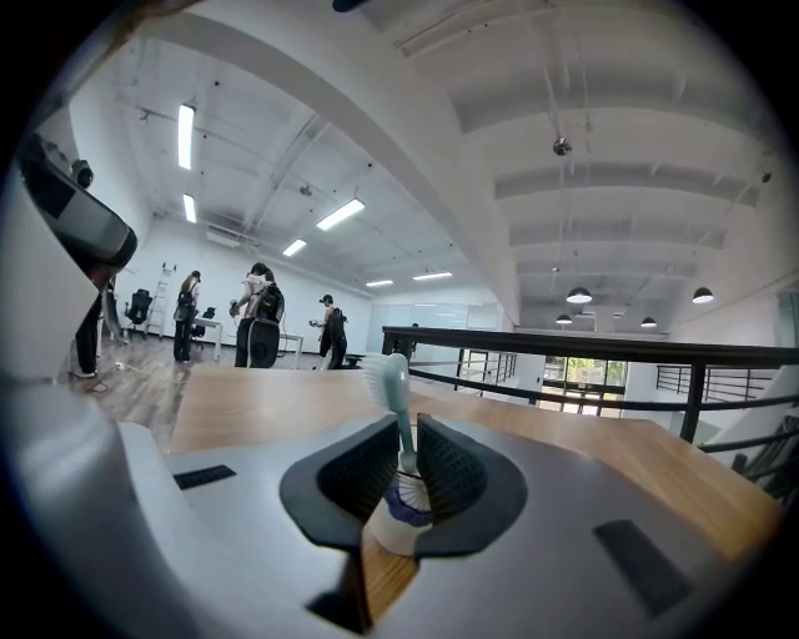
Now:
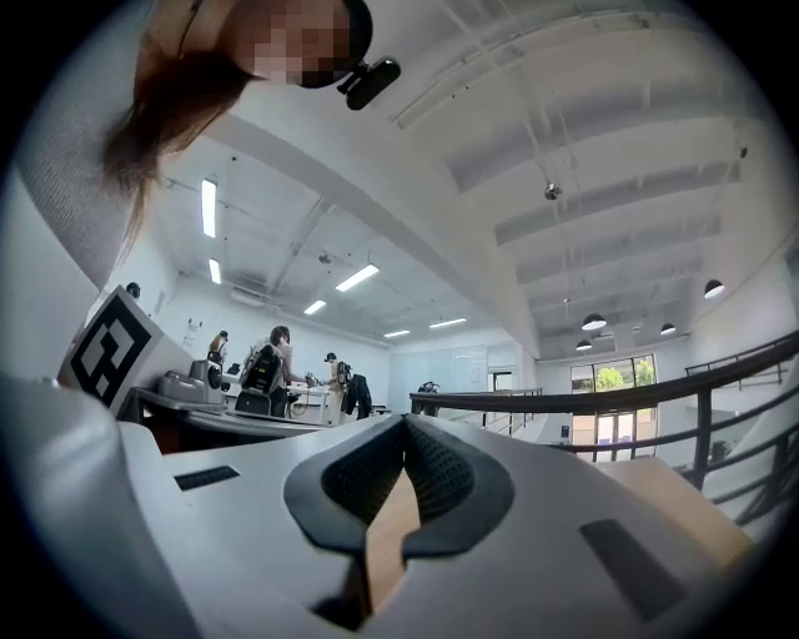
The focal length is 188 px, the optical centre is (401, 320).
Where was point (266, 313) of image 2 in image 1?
[243, 254]
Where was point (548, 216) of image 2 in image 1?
[553, 179]
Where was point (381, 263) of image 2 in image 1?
[368, 201]
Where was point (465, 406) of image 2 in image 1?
[443, 341]
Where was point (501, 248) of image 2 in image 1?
[498, 203]
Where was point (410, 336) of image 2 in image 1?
[392, 287]
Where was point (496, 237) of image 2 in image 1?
[494, 190]
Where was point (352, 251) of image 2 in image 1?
[338, 187]
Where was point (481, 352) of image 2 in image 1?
[462, 311]
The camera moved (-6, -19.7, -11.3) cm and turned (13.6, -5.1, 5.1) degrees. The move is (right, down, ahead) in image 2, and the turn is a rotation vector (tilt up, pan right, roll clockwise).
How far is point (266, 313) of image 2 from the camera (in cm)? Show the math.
Match in image 1: (243, 254)
Lens distortion: too large to triangulate
Estimated depth: about 560.7 cm
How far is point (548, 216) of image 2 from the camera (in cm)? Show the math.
Match in image 1: (553, 179)
Lens distortion: too large to triangulate
Estimated depth: about 273.7 cm
